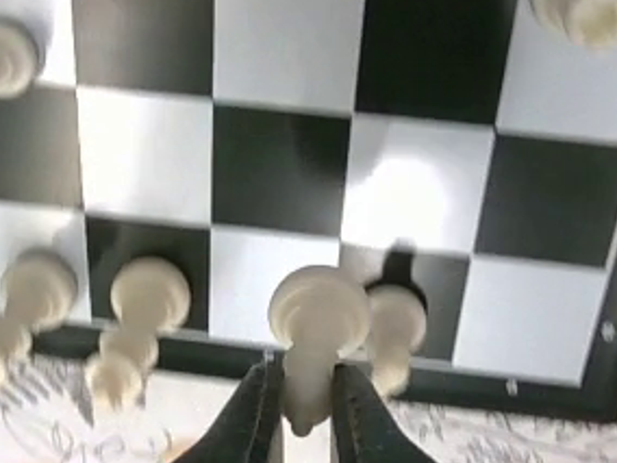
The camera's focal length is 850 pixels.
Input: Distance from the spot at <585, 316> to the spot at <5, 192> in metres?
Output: roughly 0.146m
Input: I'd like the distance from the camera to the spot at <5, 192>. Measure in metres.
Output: roughly 0.210m
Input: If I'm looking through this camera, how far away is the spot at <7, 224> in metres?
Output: roughly 0.214m
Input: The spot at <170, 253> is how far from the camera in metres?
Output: roughly 0.213m
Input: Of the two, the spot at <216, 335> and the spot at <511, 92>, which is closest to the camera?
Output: the spot at <511, 92>
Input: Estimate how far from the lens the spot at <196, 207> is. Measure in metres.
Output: roughly 0.206m
